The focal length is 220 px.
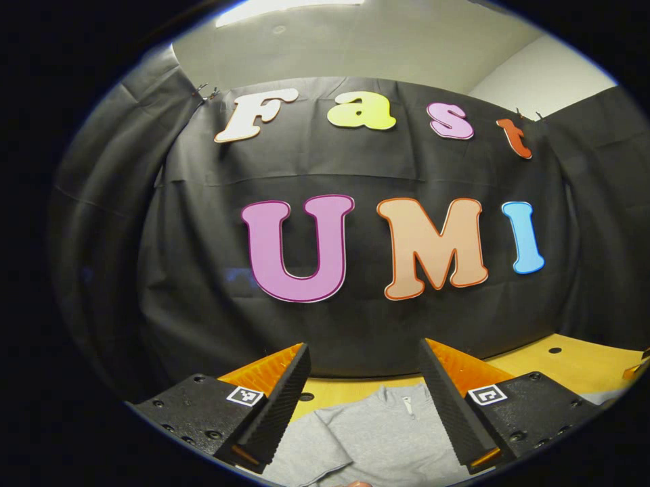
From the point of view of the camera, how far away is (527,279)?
1.573 feet

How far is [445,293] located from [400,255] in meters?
0.18

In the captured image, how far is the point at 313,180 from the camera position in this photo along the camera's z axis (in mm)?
589

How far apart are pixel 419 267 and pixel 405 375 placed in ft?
1.29

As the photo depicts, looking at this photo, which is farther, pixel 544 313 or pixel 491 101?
pixel 491 101

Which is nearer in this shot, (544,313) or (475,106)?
(544,313)

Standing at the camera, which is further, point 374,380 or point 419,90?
point 419,90

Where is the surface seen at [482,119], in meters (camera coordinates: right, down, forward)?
(0.623, -0.615, 0.585)

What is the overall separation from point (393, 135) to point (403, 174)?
0.17 m

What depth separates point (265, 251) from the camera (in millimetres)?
574

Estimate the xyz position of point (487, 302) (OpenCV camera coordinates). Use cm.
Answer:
(47.4, 20.4, 49.0)

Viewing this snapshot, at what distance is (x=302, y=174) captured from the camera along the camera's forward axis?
0.59 metres

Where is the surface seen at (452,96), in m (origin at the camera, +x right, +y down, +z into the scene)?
(0.498, -0.736, 0.599)

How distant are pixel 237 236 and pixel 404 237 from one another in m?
0.46

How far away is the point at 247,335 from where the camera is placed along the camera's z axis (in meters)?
0.57

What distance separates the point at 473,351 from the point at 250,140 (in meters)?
1.05

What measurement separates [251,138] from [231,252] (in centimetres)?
41.7

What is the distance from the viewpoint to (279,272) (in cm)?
56.6

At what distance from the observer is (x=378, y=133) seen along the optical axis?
59.9 centimetres

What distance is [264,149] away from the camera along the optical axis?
24.03 inches

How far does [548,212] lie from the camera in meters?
0.49
